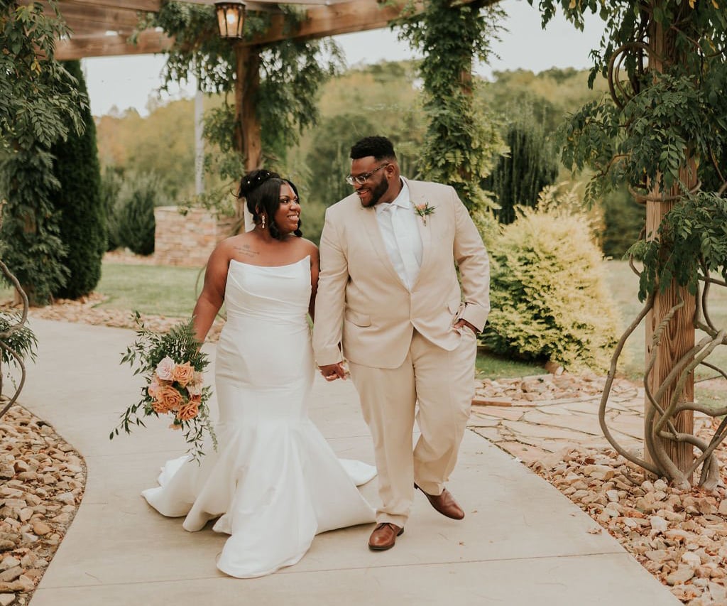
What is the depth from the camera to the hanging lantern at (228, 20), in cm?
771.5
